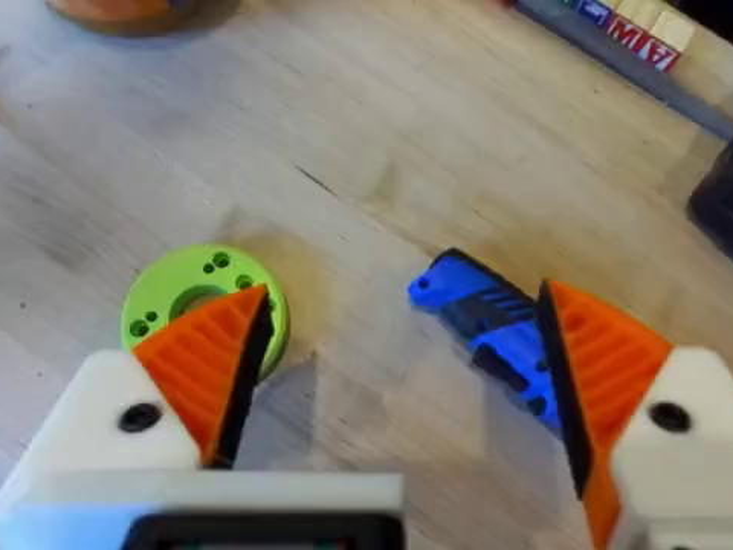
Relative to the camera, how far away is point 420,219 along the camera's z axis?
0.372 m

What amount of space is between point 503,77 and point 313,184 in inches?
6.66

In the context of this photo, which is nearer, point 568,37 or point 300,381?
point 300,381

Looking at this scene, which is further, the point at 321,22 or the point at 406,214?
the point at 321,22

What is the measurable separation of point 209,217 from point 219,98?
0.290 feet

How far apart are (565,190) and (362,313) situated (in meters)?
0.172

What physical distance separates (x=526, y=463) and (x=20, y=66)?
0.410 metres

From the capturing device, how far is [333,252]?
0.359m

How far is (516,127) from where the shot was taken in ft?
1.317

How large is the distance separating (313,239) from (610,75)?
0.879ft

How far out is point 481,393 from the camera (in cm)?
34.1

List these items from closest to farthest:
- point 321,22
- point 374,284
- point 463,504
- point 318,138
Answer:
point 463,504, point 374,284, point 318,138, point 321,22

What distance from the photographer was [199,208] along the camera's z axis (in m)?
0.358

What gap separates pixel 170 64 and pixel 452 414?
0.983 ft

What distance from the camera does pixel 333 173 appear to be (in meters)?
0.375

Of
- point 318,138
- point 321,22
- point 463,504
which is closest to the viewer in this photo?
point 463,504

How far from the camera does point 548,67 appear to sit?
0.421 meters

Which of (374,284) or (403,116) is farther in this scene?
(403,116)

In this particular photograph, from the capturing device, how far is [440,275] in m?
0.325

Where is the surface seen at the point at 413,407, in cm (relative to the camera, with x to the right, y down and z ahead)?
(2.8, 7.9, 33.4)

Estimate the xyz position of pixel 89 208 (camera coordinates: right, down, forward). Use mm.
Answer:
(-170, -41, 351)

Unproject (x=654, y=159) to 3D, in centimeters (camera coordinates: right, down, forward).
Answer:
(21.4, -8.6, 40.5)

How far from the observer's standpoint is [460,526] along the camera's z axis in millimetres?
317
